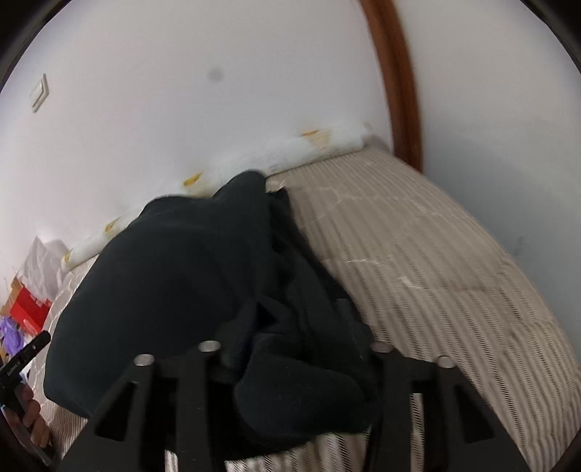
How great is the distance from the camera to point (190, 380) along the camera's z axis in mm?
56

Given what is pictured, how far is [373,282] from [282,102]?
0.344 meters

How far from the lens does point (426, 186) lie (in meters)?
0.241

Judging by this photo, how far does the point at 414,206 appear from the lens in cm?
21.9

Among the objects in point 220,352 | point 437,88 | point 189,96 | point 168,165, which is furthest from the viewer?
point 168,165

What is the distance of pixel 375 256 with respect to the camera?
186 millimetres

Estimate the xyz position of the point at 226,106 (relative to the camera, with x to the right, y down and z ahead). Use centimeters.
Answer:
(-12.0, -25.1, 33.2)

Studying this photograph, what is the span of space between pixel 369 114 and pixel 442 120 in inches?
5.64

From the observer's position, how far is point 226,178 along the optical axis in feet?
1.205

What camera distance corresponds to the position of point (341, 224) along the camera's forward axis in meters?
0.232

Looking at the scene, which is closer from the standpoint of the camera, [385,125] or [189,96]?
[189,96]

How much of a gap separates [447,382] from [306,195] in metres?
0.274

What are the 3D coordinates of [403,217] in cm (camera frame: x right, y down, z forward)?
(11.4, -3.1, 21.3)

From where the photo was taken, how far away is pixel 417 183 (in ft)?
0.820

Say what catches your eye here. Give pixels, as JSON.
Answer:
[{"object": "dark navy fabric garment", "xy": [174, 283]}]

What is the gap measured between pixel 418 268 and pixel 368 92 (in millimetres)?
361

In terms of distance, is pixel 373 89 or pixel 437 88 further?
pixel 373 89

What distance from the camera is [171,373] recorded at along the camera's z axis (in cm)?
6.5
